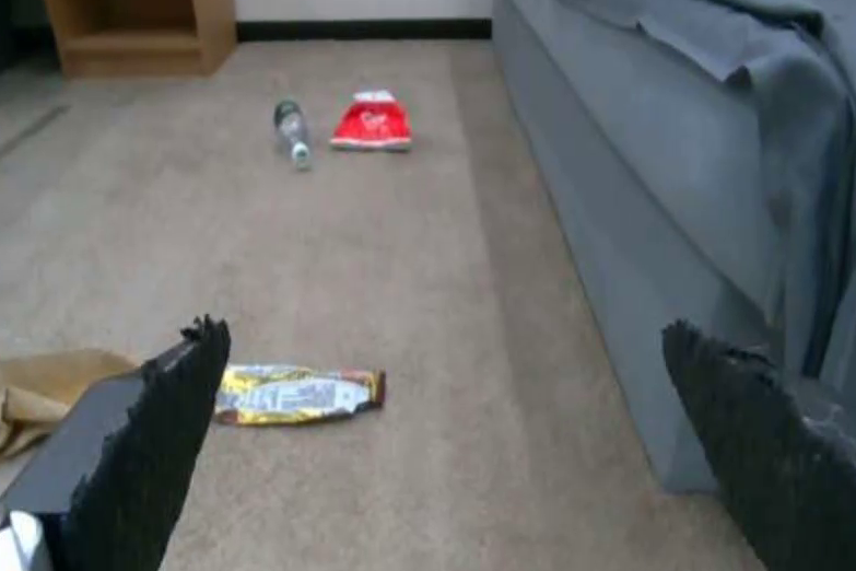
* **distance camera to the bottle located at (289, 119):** 1022 millimeters
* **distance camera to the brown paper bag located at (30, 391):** 517 millimeters
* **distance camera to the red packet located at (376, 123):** 1052 millimeters
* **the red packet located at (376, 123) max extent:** 143 millimeters
